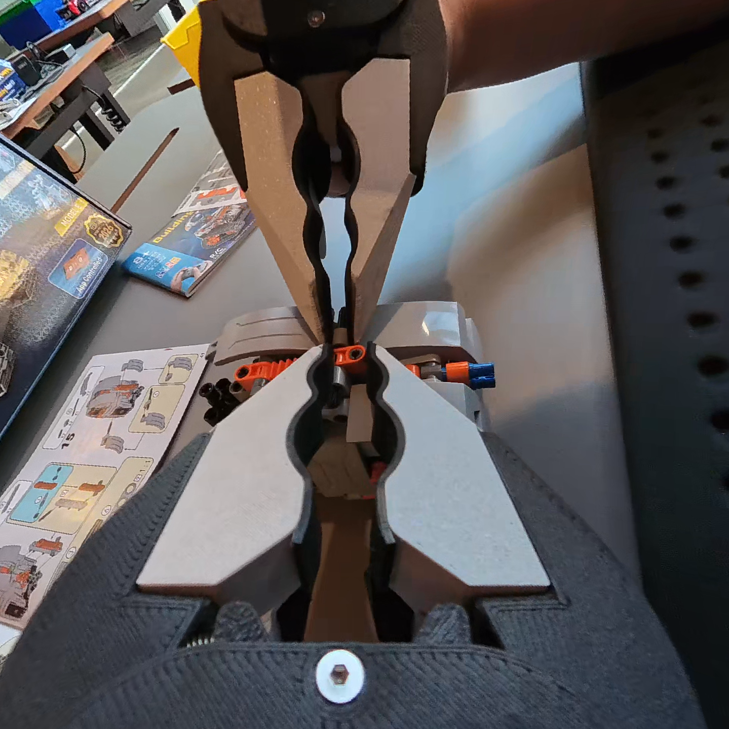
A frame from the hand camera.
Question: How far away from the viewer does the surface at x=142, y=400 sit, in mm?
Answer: 274

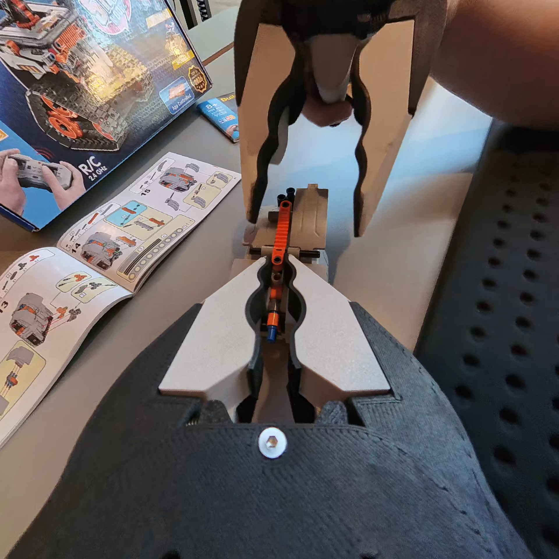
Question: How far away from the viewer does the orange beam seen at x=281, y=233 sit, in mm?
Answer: 159

